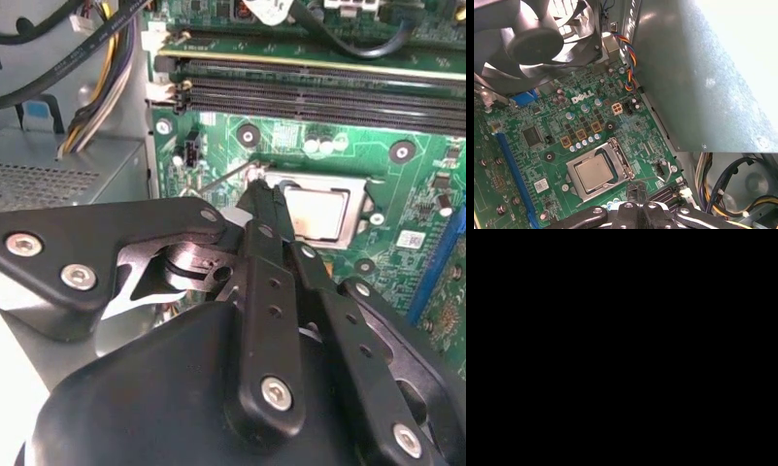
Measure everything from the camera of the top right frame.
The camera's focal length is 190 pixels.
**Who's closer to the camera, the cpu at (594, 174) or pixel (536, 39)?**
pixel (536, 39)

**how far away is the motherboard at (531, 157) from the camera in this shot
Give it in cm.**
about 20.7 cm

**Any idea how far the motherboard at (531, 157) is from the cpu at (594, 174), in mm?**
about 73 mm

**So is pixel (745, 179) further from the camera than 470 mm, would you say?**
no

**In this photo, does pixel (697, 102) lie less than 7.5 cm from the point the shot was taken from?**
no

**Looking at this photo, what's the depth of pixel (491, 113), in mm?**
about 212 mm

